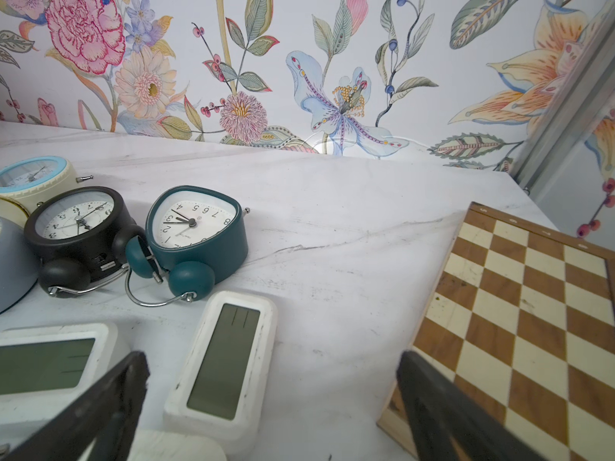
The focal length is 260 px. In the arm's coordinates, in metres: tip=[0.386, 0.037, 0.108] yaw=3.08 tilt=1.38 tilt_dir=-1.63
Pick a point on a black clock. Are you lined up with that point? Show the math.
Black clock: pixel (81, 228)
Spot straight below the gripper: (270, 450)
Offset right in the picture ≈ -0.175 m
Offset up in the picture ≈ 0.138 m
Picture right, in the arm's axes = (cos(yaw), sin(yaw)) = (cos(3.08), sin(3.08)) = (-0.998, 0.062)
Picture up, in the arm's axes = (-sin(yaw), cos(yaw)) = (-0.062, -0.998)
Move = offset right × picture right + offset up × picture up = -0.175 × (-0.998, 0.062) + 0.138 × (-0.062, -0.998) = (0.166, -0.149) m
New position = tip + move = (0.386, 0.037) + (0.166, -0.149) = (0.552, -0.112) m
Length of the move = √(0.166² + (-0.149)²) = 0.223 m
Lined up (within 0.02 m)? 0.223 ≥ 0.02, so no
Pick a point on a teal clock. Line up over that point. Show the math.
Teal clock: pixel (193, 241)
Spot straight below the gripper: (270, 450)
Offset right in the picture ≈ -0.066 m
Offset up in the picture ≈ 0.118 m
Picture right, in the arm's axes = (cos(yaw), sin(yaw)) = (cos(3.08), sin(3.08)) = (-0.998, 0.062)
Picture up, in the arm's axes = (-sin(yaw), cos(yaw)) = (-0.062, -0.998)
Move = offset right × picture right + offset up × picture up = -0.066 × (-0.998, 0.062) + 0.118 × (-0.062, -0.998) = (0.059, -0.122) m
New position = tip + move = (0.386, 0.037) + (0.059, -0.122) = (0.445, -0.085) m
Length of the move = √(0.059² + (-0.122)²) = 0.136 m
Lined up before moving (within 0.02 m)? 0.136 ≥ 0.02, so no
